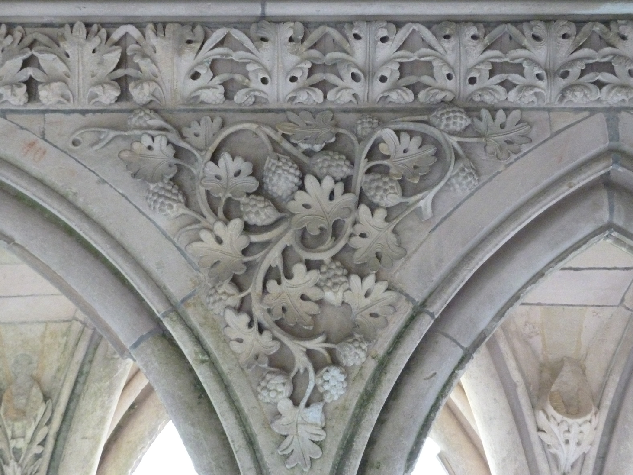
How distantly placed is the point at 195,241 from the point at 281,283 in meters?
0.21

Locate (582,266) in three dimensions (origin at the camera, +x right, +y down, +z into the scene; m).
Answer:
(0.83, 0.09, 3.03)

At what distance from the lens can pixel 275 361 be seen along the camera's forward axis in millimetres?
2022

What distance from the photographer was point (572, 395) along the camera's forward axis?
3.10 meters

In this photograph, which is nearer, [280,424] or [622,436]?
[280,424]

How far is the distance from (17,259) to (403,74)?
139cm

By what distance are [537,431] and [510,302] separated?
111 cm

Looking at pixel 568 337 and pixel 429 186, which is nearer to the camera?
pixel 429 186

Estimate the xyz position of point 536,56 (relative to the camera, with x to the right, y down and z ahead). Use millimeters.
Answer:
(500, -409, 2192)

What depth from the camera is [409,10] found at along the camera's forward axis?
7.11 ft

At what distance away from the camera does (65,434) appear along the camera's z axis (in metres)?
3.06

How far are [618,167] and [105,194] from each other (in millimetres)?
1142

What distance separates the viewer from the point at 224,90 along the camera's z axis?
216cm

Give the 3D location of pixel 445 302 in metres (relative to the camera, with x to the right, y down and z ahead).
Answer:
(0.27, 0.14, 2.06)

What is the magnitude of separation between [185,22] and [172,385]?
815 millimetres

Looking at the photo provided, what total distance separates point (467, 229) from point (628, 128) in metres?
0.45

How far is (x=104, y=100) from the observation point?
2136 mm

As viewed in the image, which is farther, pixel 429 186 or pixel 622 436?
pixel 622 436

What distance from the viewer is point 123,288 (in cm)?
209

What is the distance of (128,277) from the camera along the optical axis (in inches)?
80.9

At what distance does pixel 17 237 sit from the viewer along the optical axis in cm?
210
